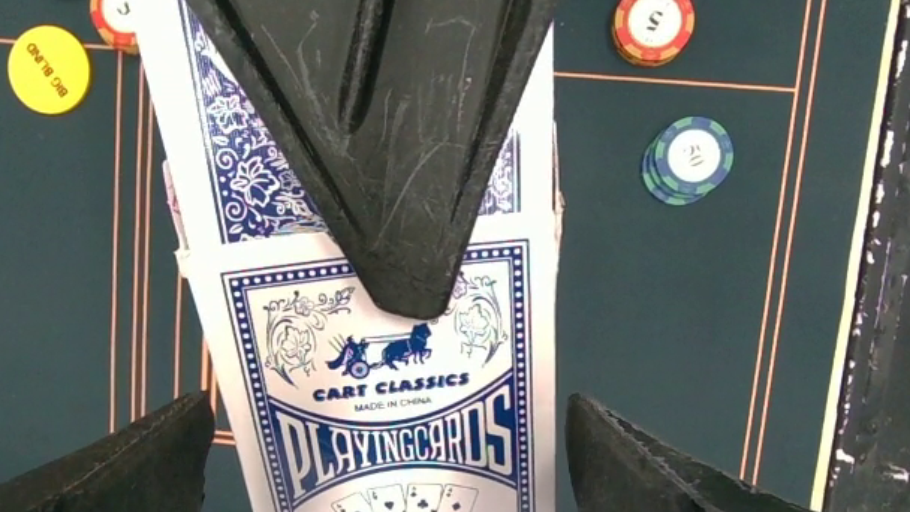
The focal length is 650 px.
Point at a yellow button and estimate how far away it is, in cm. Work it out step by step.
Location: (50, 66)
Opposite edges: (49, 26), (49, 114)
Apparent size = 114 − 26 = 88 px
Physical size ≈ 4.8 cm
Depth = focal length × physical size ÷ apparent size = 650 × 4.8 ÷ 88 = 35.5 cm
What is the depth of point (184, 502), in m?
0.129
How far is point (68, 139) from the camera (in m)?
0.368
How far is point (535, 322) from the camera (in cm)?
11.7
